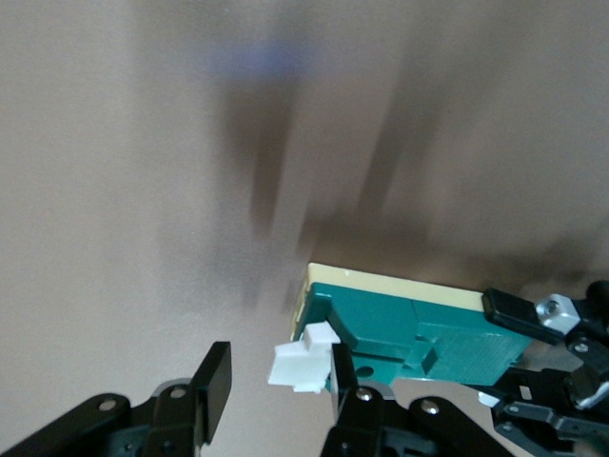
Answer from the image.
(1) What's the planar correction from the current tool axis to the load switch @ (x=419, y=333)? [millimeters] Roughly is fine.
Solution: right 65 / up 8
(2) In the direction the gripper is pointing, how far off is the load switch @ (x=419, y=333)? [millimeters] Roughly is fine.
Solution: 15
